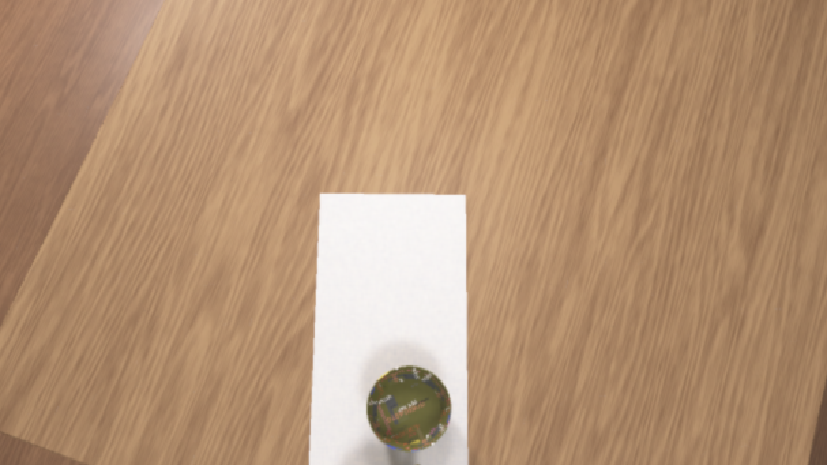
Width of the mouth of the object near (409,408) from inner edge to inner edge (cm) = 10.3 cm
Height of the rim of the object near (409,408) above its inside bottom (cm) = 3.7 cm
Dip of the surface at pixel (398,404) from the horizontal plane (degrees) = 0 deg
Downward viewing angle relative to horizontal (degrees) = 72 deg
